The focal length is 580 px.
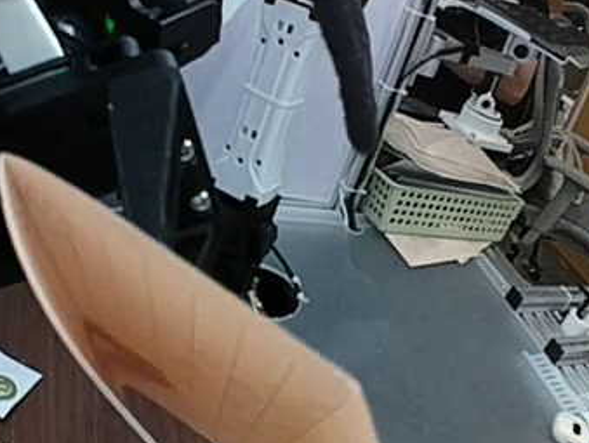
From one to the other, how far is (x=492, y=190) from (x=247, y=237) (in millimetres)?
495

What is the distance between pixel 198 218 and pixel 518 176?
2.02 metres

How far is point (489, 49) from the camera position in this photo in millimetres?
842

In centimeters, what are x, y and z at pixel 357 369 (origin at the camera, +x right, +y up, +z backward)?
(7.1, -16.2, -63.3)

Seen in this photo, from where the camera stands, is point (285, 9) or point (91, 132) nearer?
point (91, 132)

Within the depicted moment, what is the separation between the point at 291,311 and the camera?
67.5cm

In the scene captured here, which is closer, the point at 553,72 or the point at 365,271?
the point at 365,271

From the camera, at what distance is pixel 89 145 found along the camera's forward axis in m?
0.16

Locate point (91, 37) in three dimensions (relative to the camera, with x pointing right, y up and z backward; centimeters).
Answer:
(-8.4, 7.8, -22.8)

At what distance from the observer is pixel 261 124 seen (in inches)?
20.92

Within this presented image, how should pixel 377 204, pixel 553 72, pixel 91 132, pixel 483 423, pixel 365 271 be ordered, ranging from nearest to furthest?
pixel 91 132 < pixel 483 423 < pixel 365 271 < pixel 377 204 < pixel 553 72

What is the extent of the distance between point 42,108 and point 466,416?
596 millimetres

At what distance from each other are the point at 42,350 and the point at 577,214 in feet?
6.70

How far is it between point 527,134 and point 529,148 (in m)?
0.05

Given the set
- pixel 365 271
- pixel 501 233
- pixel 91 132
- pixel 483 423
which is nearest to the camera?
pixel 91 132

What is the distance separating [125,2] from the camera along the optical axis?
9.44 inches

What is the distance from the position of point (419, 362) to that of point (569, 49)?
437mm

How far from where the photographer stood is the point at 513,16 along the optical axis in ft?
2.27

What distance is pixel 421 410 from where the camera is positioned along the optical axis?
23.99 inches

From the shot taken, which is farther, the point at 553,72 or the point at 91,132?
the point at 553,72

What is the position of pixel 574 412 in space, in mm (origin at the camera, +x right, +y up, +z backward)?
(370, -244, -681)

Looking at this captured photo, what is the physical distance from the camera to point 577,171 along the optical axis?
190.1 cm

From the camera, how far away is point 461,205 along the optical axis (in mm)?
897
